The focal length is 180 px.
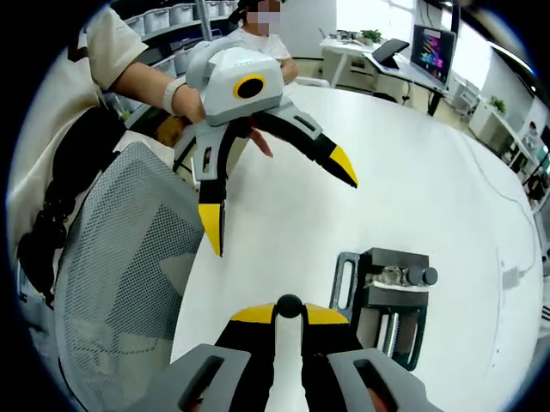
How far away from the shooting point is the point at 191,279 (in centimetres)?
21.1

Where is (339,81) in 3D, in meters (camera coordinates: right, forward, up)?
(0.865, 2.206, 2.172)

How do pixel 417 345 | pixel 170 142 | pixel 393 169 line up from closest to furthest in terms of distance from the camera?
pixel 417 345, pixel 393 169, pixel 170 142

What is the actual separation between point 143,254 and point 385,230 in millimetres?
335

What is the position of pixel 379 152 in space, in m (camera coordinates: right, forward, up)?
(0.182, 0.300, 0.127)

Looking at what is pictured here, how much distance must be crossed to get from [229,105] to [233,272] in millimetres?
185

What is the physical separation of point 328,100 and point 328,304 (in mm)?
471

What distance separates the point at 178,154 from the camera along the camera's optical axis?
1249 mm

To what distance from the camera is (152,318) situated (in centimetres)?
18.4

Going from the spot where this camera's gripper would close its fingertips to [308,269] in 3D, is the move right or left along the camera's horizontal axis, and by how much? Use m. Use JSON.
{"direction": "right", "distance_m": 0.024}

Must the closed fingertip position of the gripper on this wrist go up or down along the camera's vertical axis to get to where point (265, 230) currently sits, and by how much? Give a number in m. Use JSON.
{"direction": "up", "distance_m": 0.046}

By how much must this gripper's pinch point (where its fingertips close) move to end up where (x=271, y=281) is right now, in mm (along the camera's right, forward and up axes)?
(-20, 81, -13)

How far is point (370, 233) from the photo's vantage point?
0.227m

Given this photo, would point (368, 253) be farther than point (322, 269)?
No

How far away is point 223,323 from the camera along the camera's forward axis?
184mm

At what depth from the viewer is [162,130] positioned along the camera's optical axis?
1083 millimetres

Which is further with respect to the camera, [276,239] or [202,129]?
[276,239]

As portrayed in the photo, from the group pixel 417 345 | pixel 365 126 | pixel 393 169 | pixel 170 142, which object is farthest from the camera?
pixel 170 142

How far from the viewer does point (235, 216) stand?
251 millimetres

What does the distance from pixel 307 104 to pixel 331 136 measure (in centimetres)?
14.9

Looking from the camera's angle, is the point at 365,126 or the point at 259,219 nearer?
the point at 259,219

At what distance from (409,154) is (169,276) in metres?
0.492

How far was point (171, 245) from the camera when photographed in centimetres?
22.8

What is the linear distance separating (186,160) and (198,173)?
63.09 inches

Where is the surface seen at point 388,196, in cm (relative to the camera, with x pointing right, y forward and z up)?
(16.4, 25.3, 3.5)

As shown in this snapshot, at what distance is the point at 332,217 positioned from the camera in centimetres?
24.2

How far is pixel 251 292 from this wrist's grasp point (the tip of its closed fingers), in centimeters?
9.1
